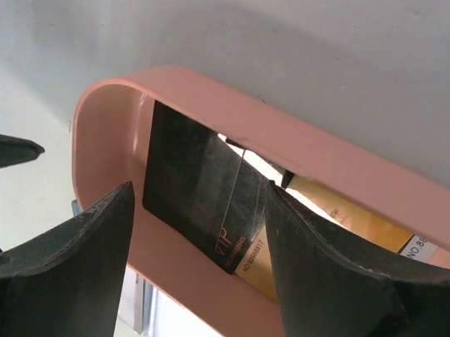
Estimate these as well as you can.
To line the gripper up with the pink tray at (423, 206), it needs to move 3 in right.
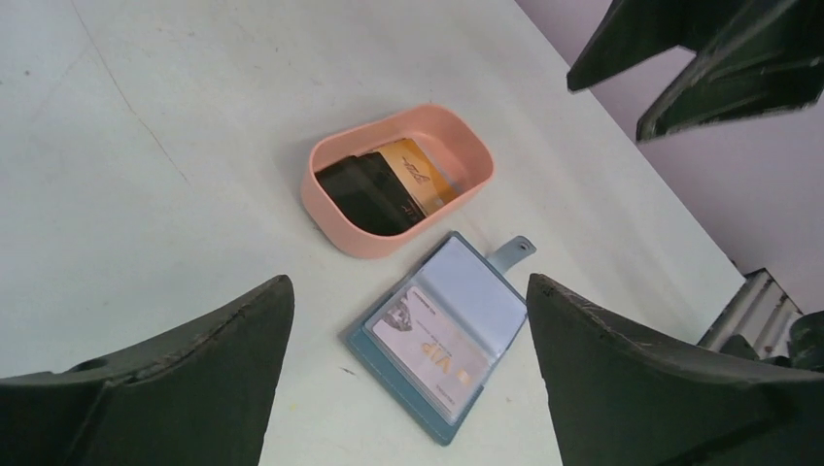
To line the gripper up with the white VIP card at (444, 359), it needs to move 1 in right.
